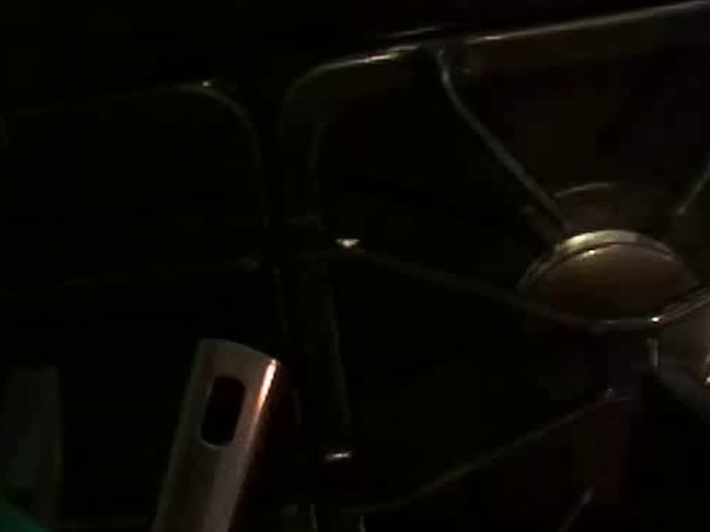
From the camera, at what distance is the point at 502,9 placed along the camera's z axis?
0.386 metres

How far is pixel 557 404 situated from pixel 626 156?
0.092 meters

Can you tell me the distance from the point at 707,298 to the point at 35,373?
27.5 cm

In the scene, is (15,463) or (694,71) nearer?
(15,463)

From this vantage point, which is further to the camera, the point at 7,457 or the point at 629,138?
the point at 629,138

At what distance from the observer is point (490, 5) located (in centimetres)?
38.5

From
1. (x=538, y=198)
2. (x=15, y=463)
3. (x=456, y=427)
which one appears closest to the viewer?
(x=15, y=463)

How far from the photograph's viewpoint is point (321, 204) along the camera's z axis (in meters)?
0.399

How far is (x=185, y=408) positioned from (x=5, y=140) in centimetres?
13.9

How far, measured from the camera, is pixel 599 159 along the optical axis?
0.398 meters

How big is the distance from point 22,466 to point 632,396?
0.306 metres

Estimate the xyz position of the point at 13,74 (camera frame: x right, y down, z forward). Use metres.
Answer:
(-0.129, -0.074, 0.390)

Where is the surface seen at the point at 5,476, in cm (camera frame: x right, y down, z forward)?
(-4.1, 2.5, 12.0)

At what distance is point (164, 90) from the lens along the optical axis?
15.02 inches

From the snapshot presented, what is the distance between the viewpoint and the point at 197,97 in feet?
1.251

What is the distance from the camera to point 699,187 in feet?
1.249

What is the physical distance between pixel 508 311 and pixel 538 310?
2.0 cm

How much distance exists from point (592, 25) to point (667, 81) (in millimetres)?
35

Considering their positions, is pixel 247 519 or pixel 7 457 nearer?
pixel 7 457

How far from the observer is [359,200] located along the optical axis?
40.5 cm

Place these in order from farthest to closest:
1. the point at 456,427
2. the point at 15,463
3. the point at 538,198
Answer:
the point at 456,427
the point at 538,198
the point at 15,463

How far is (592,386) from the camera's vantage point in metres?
0.406

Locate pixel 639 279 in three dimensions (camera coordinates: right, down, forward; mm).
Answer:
(95, 5, 391)
